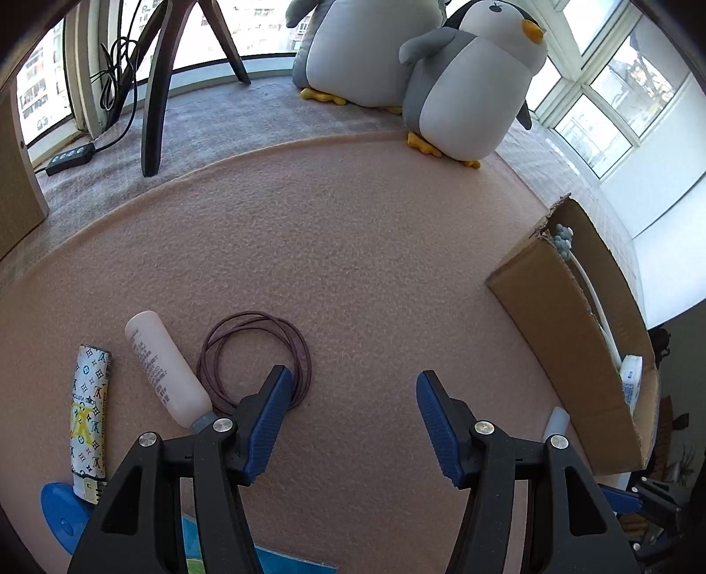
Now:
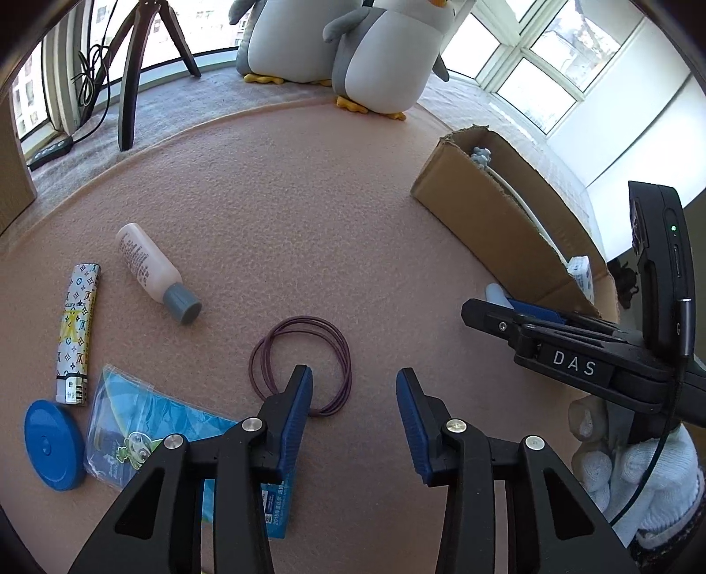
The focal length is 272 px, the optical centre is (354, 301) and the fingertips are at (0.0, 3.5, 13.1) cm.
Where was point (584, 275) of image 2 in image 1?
[636, 385]
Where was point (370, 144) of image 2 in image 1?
[445, 204]
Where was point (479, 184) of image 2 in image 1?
[562, 285]
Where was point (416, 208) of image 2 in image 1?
[490, 302]
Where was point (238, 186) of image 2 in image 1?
[286, 259]
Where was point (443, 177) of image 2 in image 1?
[528, 273]
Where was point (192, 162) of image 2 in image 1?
[228, 212]
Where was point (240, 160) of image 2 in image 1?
[290, 218]
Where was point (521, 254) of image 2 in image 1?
[587, 370]
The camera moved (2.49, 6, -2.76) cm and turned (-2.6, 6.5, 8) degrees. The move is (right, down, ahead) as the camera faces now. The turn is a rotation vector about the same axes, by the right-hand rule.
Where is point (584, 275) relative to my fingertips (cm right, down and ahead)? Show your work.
In image 1: (636, 385)
Lens distortion: too large to triangulate
Depth ≈ 19.8 cm
Right of the camera ≈ 23.1 cm
Down from the camera ≈ -2.6 cm
From the fingertips = (right, down, depth) - fingertips = (23.1, -2.6, 19.8) - (0.0, 3.5, 13.1) = (23.1, -6.1, 6.7) cm
Would closing now pinch that exact spot? no
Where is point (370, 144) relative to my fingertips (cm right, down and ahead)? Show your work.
In image 1: (445, 204)
Lens distortion: too large to triangulate
Depth ≈ 25.0 cm
Right of the camera ≈ 1.7 cm
Down from the camera ≈ -16.4 cm
From the fingertips = (right, down, depth) - fingertips = (1.7, -16.4, 25.0) - (0.0, 3.5, 13.1) = (1.7, -19.9, 11.9) cm
Would closing now pinch that exact spot? no
